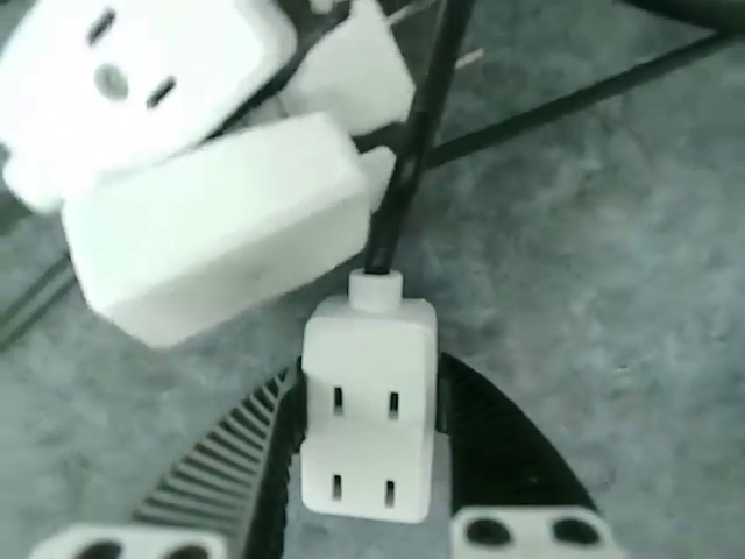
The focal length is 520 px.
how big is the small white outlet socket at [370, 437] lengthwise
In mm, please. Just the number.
56
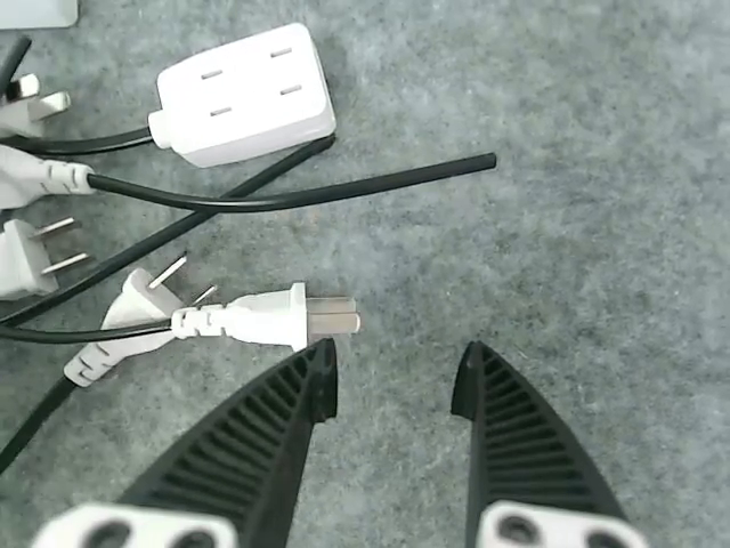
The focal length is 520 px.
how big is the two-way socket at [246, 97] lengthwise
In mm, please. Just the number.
58
